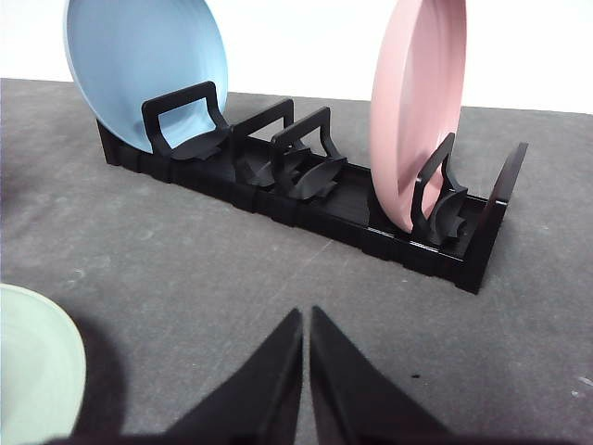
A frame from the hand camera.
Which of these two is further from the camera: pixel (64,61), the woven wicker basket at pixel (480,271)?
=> no woven wicker basket visible
